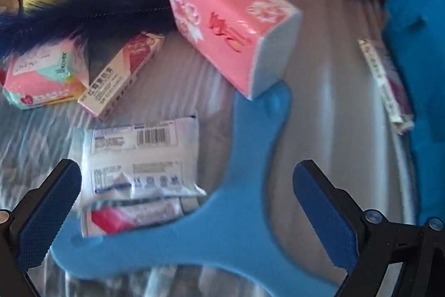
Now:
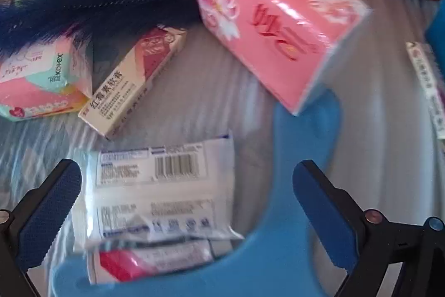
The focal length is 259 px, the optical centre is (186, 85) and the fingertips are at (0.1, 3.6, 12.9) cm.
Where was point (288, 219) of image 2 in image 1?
[244, 182]
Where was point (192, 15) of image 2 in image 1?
[169, 23]
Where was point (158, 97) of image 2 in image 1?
[141, 87]
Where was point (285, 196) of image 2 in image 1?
[241, 164]
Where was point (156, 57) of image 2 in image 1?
[140, 56]
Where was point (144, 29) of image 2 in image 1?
[130, 35]
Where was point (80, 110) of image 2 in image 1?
[79, 97]
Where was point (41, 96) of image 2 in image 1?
[48, 85]
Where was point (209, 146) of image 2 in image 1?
[179, 122]
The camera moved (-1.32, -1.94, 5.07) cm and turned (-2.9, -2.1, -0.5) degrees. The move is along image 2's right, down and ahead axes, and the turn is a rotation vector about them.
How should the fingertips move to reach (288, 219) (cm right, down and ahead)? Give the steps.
In image 1: (244, 182)
Lens distortion: too large to triangulate
Estimated depth: about 14.0 cm
Right of the camera: about 6.5 cm
Down from the camera: about 8.6 cm
Offset = (right, down, depth) - fingertips = (6.5, 8.6, 14.0) - (0.1, 3.6, 12.9) = (6.4, 5.0, 1.1) cm
If I closed now, would that point be between the fingertips? no
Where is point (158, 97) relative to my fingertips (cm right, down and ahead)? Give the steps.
In image 1: (141, 87)
Lens distortion: small
With the camera's turn undone = (141, 87) rotated by (2.9, 2.1, 0.5) degrees = (151, 74)
Shift in y = 74 - 97 = -23 px
Pixels from centre = 74 - 85 = -11 px
Depth = (focal length * move down - pixels from centre * move ahead) / shift = (259 * (-1.94) - (-11) * 5.07) / (-23) = (-502.46 - (-55.77)) / (-23) = -446.69 / (-23) = 19.4 cm
Right of the camera = (x - centre x) * depth / focal length = (158 - 186) * 19.4 / 259 = -2.1 cm
Down from the camera = (y - centre y) * depth / focal length = (97 - 85) * 19.4 / 259 = 0.9 cm
Offset = (right, down, depth) - fingertips = (-2.1, 0.9, 19.4) - (0.1, 3.6, 12.9) = (-2.2, -2.7, 6.5) cm
If I closed now, would that point be between the fingertips? no
